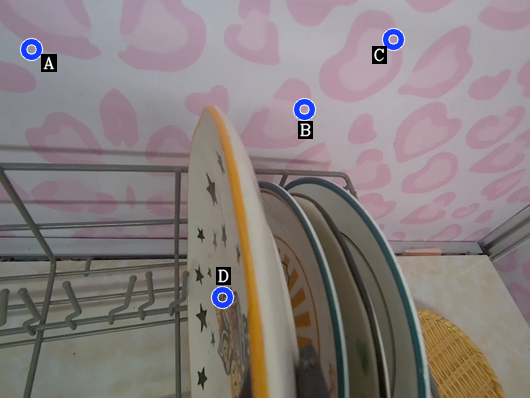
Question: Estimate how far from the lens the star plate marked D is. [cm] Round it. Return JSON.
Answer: {"value_cm": 17}

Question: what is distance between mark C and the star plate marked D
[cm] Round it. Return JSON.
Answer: {"value_cm": 22}

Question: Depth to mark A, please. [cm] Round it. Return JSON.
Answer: {"value_cm": 21}

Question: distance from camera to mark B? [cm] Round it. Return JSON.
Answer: {"value_cm": 27}

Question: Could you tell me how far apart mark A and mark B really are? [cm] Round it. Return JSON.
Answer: {"value_cm": 21}

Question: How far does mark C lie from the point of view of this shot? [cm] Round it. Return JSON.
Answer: {"value_cm": 23}

